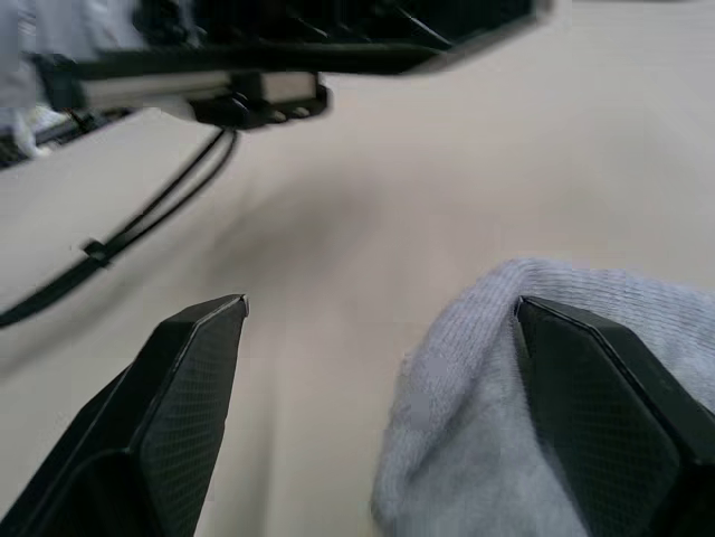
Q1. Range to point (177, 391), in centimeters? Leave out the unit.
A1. 6.5

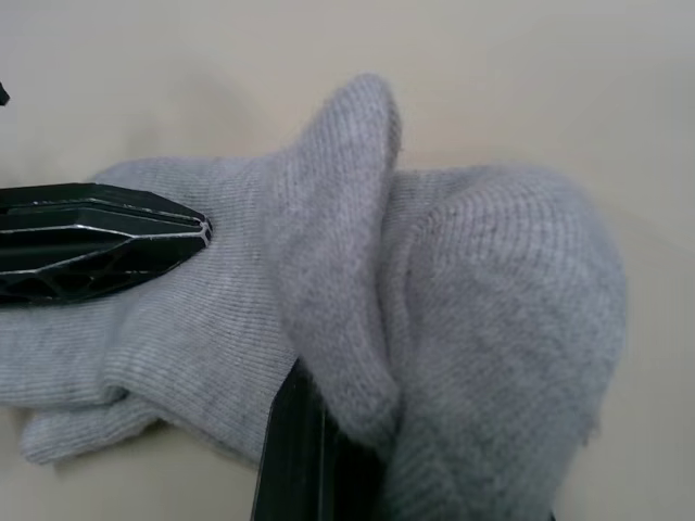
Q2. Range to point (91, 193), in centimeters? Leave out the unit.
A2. 12.2

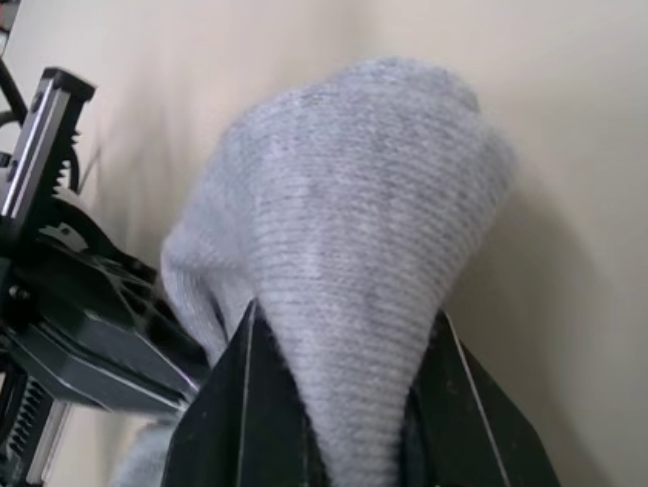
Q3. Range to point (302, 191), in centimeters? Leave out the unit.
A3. 6.8

